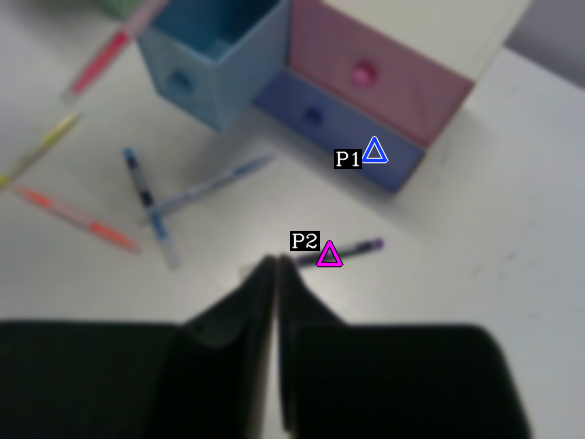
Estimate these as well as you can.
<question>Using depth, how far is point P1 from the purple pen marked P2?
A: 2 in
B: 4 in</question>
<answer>B: 4 in</answer>
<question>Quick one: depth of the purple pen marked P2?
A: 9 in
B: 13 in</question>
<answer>B: 13 in</answer>
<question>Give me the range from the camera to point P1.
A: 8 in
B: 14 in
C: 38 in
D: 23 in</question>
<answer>B: 14 in</answer>
